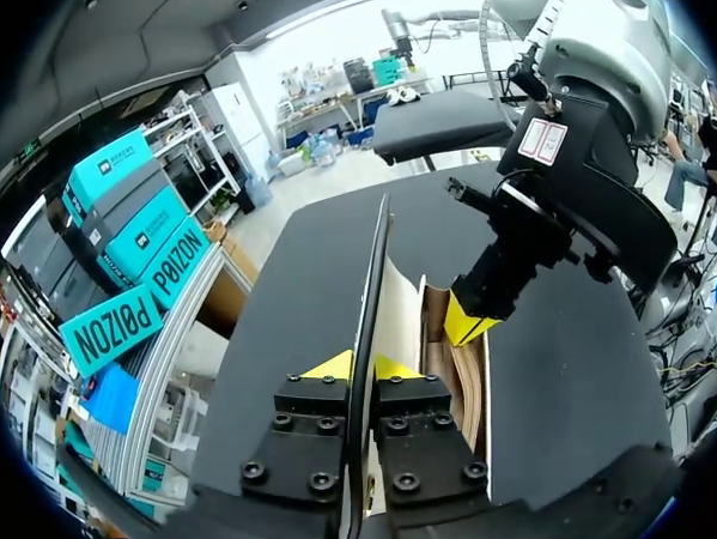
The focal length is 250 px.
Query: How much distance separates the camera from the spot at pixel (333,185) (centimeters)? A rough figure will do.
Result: ~303 centimeters
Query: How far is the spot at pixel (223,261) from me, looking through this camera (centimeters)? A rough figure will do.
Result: ~93 centimeters
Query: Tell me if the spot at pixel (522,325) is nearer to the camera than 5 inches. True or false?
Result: False
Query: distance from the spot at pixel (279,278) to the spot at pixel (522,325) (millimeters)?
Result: ~478 millimeters
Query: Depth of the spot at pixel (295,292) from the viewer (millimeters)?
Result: ~491 millimeters
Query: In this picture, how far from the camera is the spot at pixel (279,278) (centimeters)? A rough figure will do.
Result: ~55 centimeters
